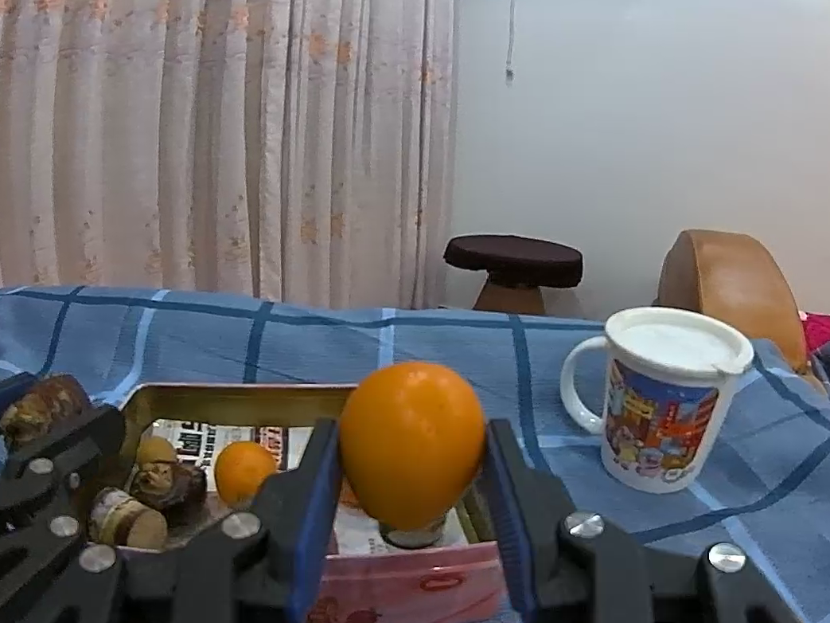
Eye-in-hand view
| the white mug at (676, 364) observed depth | 0.238 m |
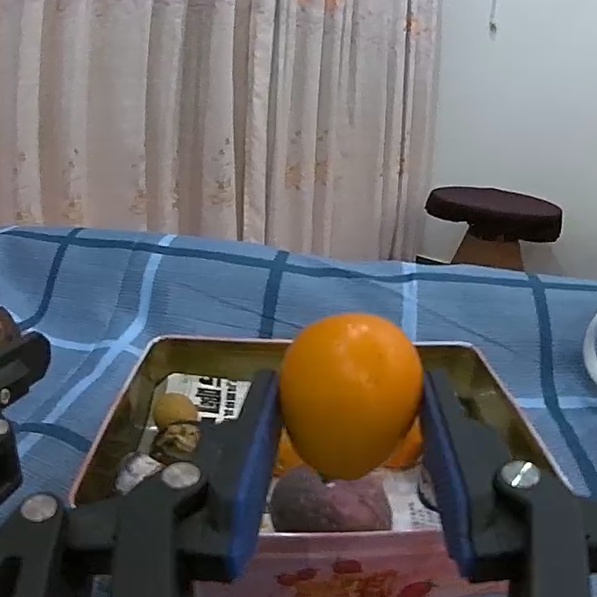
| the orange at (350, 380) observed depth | 0.103 m |
